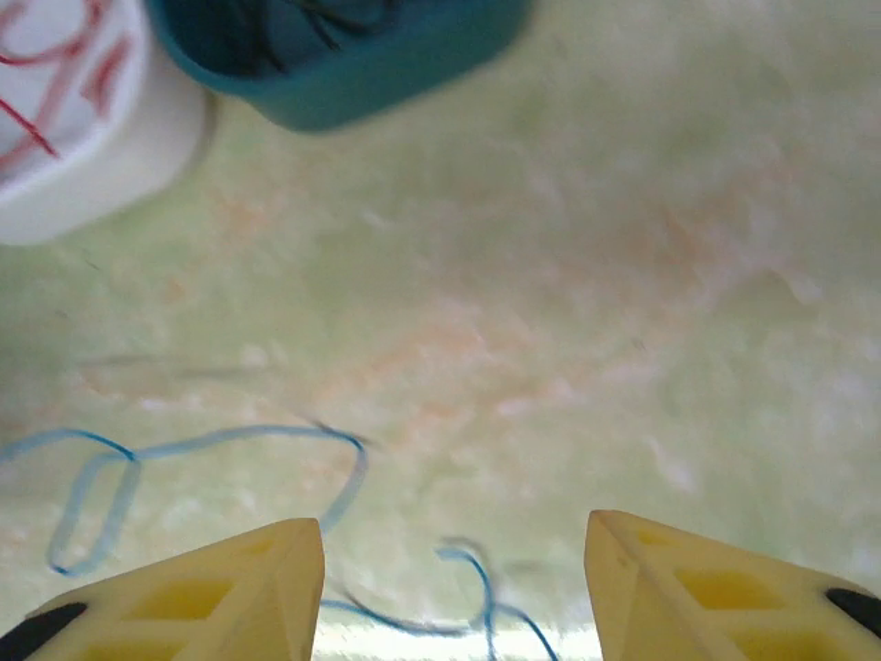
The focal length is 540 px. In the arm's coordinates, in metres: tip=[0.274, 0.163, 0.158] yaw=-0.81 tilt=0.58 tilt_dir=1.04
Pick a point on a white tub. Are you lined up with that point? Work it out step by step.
White tub: at (83, 165)
Where the gripper would land: (513, 452)
Error right in the picture ~ -0.161 m
Error up in the picture ~ 0.121 m
Picture right, in the arm's axes = (cos(yaw), sin(yaw)) = (cos(-0.81), sin(-0.81)) = (0.689, -0.724)
Picture up, in the arm's axes = (-sin(yaw), cos(yaw)) = (0.724, 0.689)
Move = error right * picture right + error up * picture up = -0.161 * (0.689, -0.724) + 0.121 * (0.724, 0.689) = (-0.023, 0.200) m
Target = tip + move = (0.274, 0.163) + (-0.023, 0.200) = (0.251, 0.363) m
Length of the move = sqrt((-0.023)**2 + 0.200**2) = 0.201 m
Lined up (within 0.02 m)? 0.201 >= 0.02, so no
